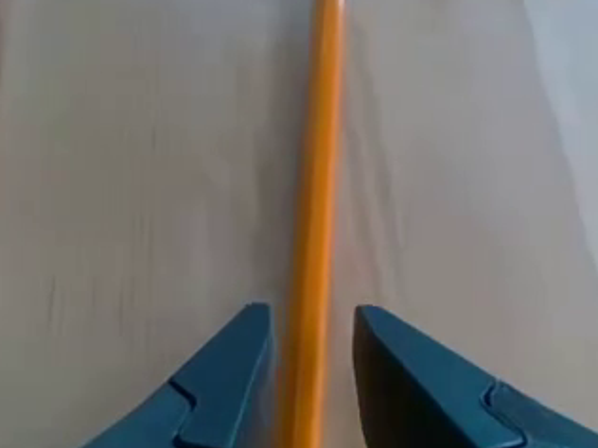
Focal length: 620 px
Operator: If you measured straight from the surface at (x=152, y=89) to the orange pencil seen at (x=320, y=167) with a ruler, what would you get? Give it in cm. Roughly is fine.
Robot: 4
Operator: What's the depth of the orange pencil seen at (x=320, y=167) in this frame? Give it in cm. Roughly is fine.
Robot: 14
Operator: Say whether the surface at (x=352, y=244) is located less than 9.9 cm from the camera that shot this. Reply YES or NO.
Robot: NO.
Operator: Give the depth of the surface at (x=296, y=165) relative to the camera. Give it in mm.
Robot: 138
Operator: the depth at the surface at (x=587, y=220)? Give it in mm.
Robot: 146
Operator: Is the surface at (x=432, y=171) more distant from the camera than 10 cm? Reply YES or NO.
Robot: YES.
